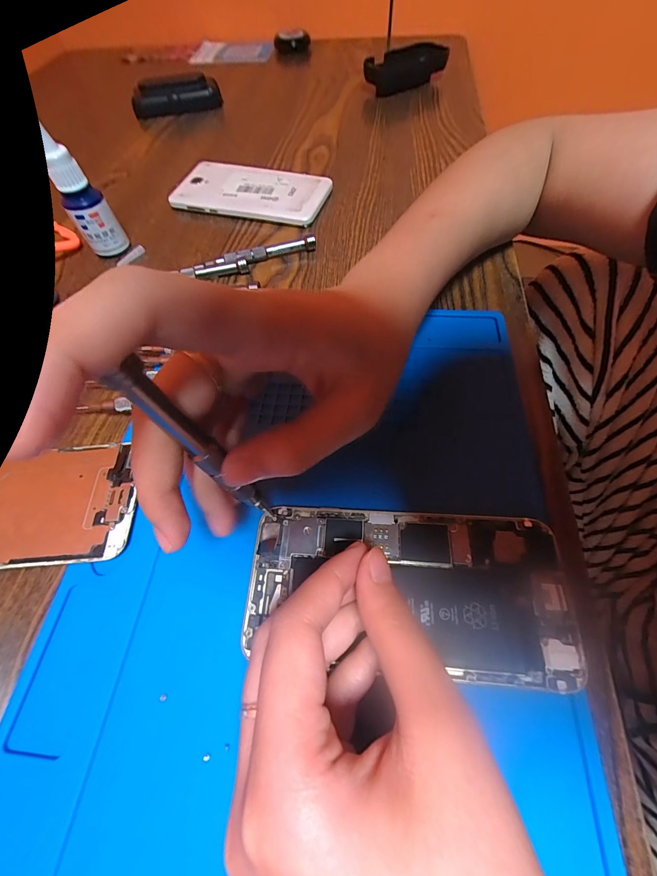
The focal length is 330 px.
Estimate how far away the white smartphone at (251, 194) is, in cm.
31.6
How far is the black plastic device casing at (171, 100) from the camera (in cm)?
42.4
